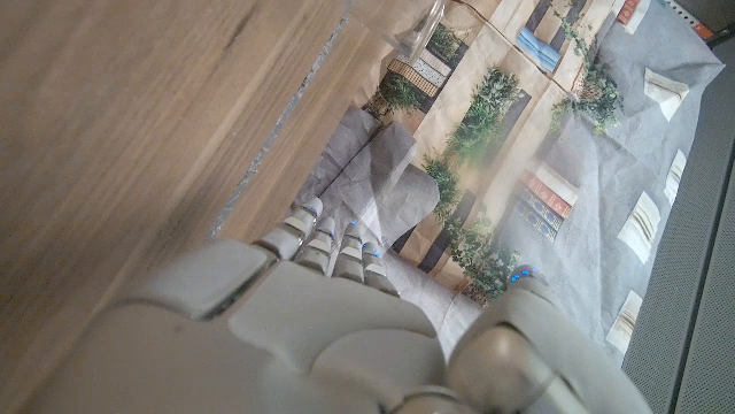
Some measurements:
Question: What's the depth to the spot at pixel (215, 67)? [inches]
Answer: 5.7

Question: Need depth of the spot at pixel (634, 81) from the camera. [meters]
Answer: 0.666

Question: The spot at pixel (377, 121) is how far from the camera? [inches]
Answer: 21.9

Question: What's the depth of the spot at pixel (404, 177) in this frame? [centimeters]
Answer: 54.0

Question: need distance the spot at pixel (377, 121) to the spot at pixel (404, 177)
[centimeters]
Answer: 13.0

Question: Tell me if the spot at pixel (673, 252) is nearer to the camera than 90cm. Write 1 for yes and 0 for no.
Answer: 1

